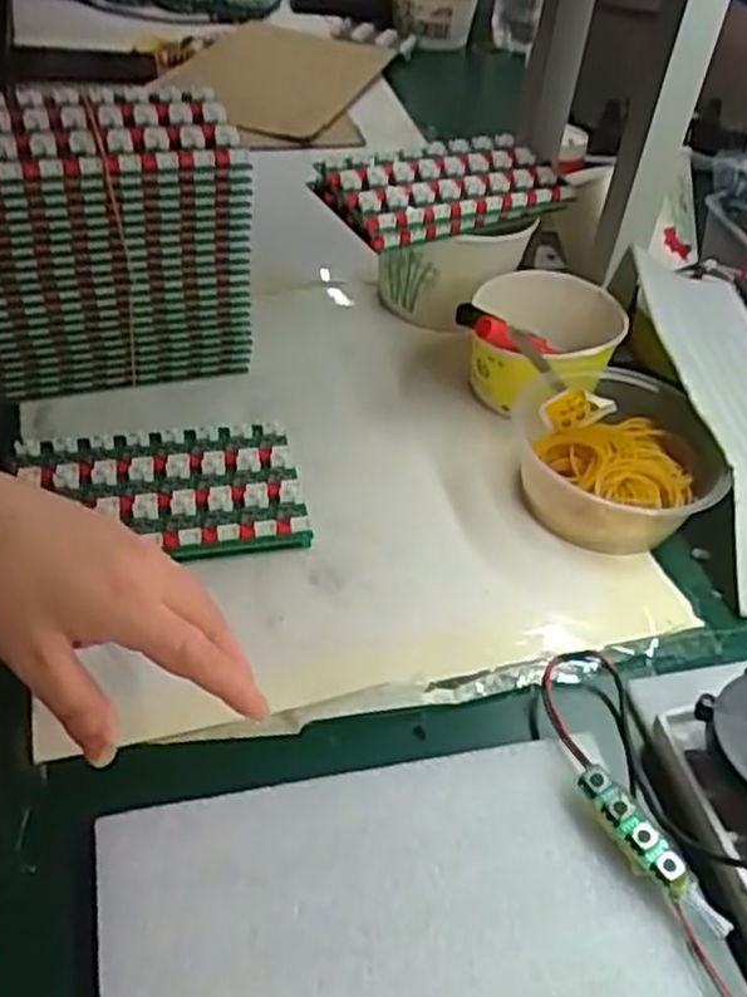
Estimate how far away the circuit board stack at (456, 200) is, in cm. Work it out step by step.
Opposite edges: (332, 210), (556, 169)
True size ≈ 17.3 cm
Size in the image = √((556 − 332)² + (210 − 169)²) = 228 px
Focal length ≈ 910 px
Distance from the camera = focal length × true size ÷ size in the image = 910 × 17.3 ÷ 228 = 69.0 cm
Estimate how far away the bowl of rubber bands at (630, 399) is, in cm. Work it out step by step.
Opposite edges: (519, 477), (732, 478)
True size ≈ 14.1 cm
Size in the image = √((732 − 519)² + (478 − 477)²) = 213 px
Distance from the camera = focal length × true size ÷ size in the image = 910 × 14.1 ÷ 213 = 60.2 cm
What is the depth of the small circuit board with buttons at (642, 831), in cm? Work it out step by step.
Opposite edges: (581, 771), (686, 893)
True size ≈ 7.5 cm
Size in the image = √((686 − 581)² + (893 − 771)²) = 161 px
Distance from the camera = focal length × true size ÷ size in the image = 910 × 7.5 ÷ 161 = 42.4 cm
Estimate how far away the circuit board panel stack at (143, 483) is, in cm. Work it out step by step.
Opposite edges: (14, 472), (289, 450)
True size ≈ 17.0 cm
Size in the image = √((289 − 14)² + (472 − 450)²) = 276 px
Distance from the camera = focal length × true size ÷ size in the image = 910 × 17.0 ÷ 276 = 56.1 cm
